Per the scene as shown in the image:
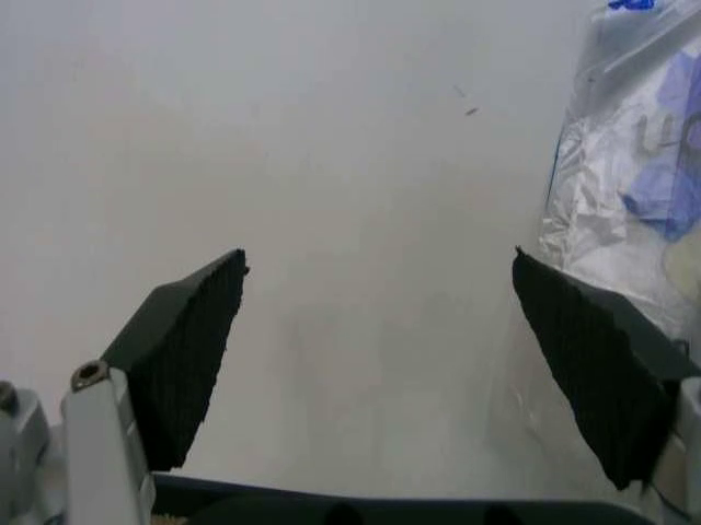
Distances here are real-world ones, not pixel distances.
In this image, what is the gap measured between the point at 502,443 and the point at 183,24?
1.631 feet

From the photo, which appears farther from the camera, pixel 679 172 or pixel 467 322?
pixel 467 322

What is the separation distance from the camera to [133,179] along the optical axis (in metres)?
0.352

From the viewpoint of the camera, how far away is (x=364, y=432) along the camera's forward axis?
1.466 ft

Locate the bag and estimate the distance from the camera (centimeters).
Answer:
(635,186), 32.1 centimeters

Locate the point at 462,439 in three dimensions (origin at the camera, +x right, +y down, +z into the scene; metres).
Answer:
(0.146, 0.166, 0.451)

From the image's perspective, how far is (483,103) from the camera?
0.339 m

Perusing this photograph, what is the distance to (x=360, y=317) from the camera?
1.316ft

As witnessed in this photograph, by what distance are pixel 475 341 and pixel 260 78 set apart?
314 mm

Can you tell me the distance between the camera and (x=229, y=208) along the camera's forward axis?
36.3cm

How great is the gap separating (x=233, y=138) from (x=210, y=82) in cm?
4.2

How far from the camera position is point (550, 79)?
1.093 feet

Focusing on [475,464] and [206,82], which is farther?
[475,464]

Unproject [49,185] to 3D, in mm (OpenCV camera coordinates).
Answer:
(-298, -60, 351)

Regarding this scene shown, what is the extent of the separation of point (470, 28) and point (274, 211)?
0.227m

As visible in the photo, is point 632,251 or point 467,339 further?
point 467,339

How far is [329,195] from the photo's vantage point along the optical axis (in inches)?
14.24

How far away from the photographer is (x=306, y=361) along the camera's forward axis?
41.6cm
